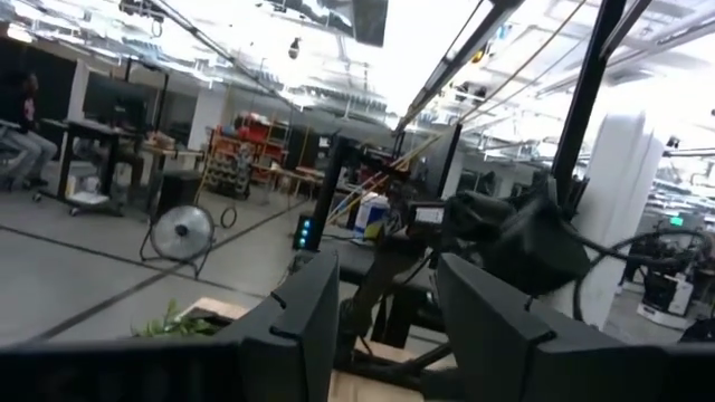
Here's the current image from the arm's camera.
d_depth(pixel x=491, y=168, pixel x=583, y=249): 388 cm
3D distance between pixel x=591, y=211 and pixel x=498, y=324: 386 cm
pixel x=527, y=276 observed depth: 34 cm
pixel x=310, y=292 range from camera: 8 cm
depth reading for pixel x=498, y=324: 7 cm
lens-to-pixel x=66, y=366 distance: 4 cm
pixel x=591, y=211 depth value: 330 cm
